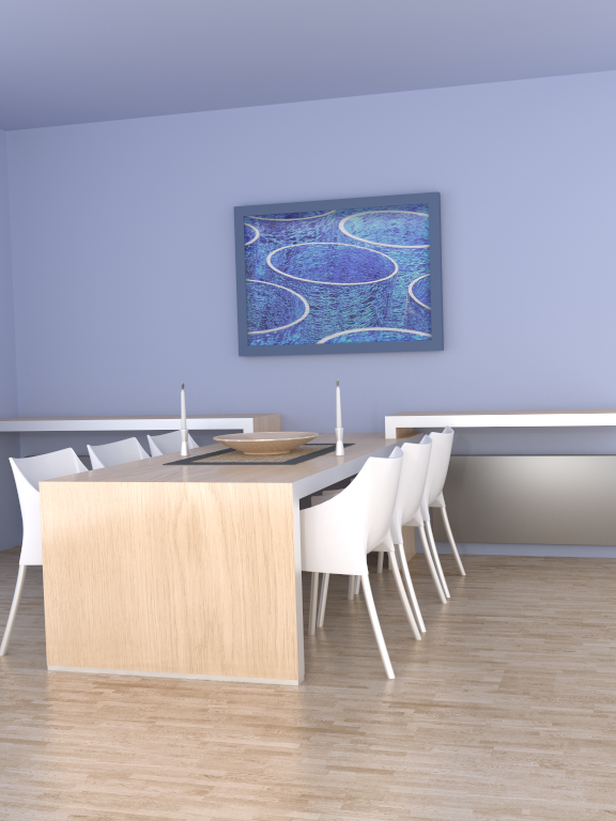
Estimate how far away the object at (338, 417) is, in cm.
426.7
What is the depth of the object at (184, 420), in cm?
445.6
